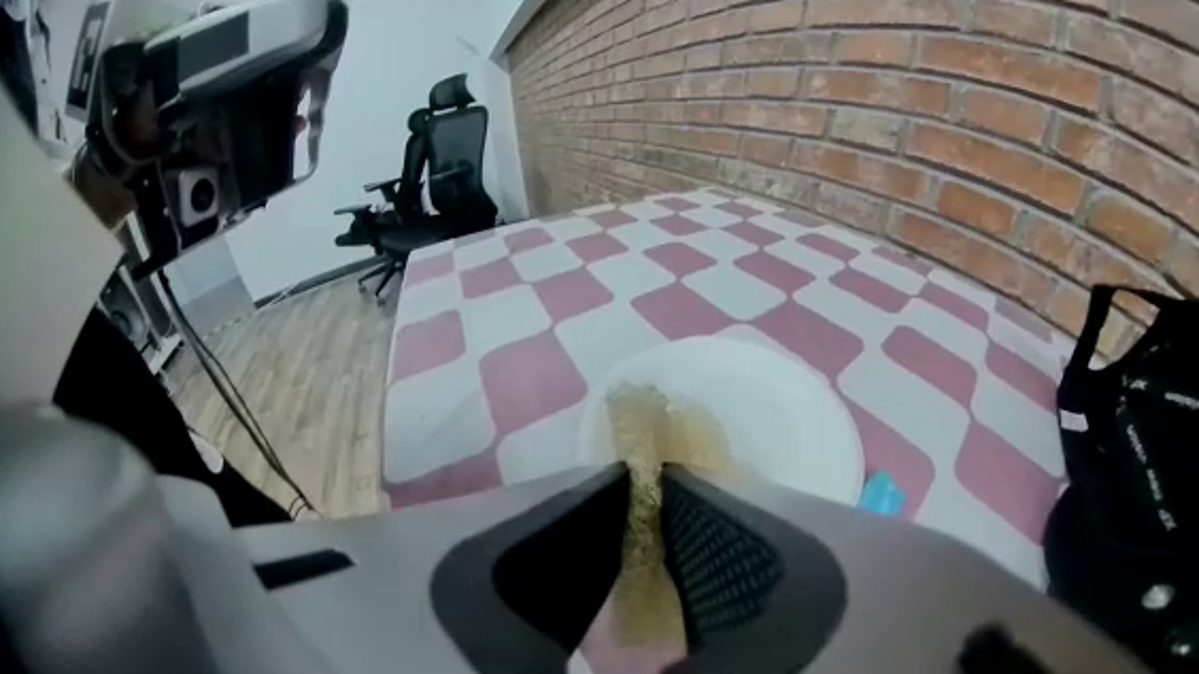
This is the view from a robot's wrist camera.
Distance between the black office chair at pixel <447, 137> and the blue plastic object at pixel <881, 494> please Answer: approximately 215.3cm
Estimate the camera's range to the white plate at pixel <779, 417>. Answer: approximately 18.3cm
